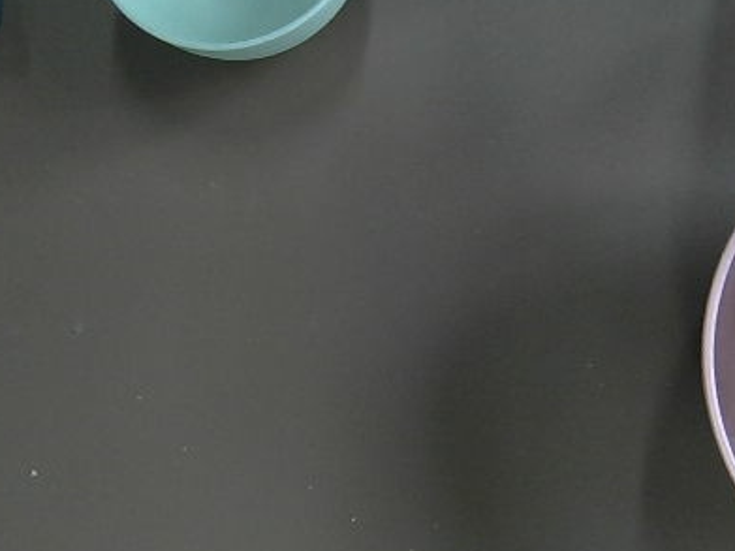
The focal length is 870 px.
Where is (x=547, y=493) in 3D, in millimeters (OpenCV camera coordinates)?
(85, 102, 401)

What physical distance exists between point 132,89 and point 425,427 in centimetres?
23.4

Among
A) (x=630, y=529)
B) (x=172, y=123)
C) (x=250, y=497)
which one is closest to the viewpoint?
(x=630, y=529)

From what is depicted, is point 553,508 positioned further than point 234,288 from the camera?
No

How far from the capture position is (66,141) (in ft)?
1.539

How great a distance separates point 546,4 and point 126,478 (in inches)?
12.43

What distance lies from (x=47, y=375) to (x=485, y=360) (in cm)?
22.5

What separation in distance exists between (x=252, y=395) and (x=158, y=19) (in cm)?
18.8

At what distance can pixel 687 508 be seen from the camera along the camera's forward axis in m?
0.389

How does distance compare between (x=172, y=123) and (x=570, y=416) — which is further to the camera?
(x=172, y=123)

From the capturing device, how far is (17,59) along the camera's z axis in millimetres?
481

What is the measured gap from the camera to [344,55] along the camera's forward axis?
0.449 metres

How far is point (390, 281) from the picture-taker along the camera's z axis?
0.429 meters

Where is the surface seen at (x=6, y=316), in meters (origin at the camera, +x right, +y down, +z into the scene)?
(-0.189, 0.022, 0.461)

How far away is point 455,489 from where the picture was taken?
0.409m

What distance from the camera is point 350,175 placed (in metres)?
0.440

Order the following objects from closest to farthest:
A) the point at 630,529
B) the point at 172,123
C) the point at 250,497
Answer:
the point at 630,529
the point at 250,497
the point at 172,123

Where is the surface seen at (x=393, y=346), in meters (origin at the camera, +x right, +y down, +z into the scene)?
(0.013, 0.035, 0.424)

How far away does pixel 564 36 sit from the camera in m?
0.431

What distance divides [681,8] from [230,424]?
0.300 meters

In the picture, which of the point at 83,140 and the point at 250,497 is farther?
the point at 83,140

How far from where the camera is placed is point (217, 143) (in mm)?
454

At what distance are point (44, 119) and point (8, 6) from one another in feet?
0.223
